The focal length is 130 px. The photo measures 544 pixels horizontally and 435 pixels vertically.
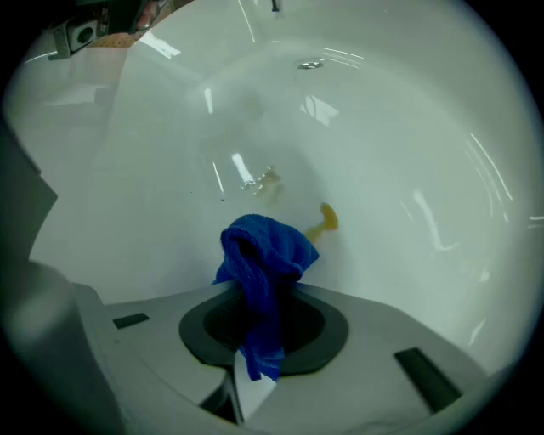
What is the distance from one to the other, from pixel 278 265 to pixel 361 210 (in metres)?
0.10

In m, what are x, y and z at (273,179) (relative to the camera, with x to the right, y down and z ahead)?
(0.002, -0.041, 0.145)

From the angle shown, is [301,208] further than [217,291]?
Yes

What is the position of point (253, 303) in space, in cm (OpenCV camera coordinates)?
(-1.2, 6.1, 7.8)

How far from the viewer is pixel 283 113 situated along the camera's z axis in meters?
0.17

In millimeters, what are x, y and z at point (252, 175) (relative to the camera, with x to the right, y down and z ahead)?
(-22, -47, 148)

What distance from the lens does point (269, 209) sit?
137 millimetres

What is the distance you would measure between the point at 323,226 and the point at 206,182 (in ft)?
0.48

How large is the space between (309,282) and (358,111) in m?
0.24

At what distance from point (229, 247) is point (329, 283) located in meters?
0.10

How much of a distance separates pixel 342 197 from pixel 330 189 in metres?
0.02

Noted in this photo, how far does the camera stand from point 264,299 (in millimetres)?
79

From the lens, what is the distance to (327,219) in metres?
0.13

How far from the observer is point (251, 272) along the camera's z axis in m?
0.08

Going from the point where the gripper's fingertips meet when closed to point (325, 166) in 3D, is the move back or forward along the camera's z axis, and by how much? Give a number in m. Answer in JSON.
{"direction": "forward", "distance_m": 0.037}

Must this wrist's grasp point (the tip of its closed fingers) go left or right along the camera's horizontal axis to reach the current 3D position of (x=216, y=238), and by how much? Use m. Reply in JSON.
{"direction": "left", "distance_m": 0.051}

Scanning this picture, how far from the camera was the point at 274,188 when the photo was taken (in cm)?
14.3

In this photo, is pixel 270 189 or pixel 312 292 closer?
pixel 312 292

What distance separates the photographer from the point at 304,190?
14.1cm

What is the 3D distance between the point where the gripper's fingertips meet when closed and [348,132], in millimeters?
199

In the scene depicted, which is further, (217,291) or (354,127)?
(354,127)

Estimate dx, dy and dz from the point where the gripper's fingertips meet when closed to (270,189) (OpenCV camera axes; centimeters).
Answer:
(0.6, -8.3, 3.6)

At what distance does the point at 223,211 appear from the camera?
0.449ft

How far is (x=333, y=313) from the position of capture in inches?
2.07

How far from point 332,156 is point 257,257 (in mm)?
144
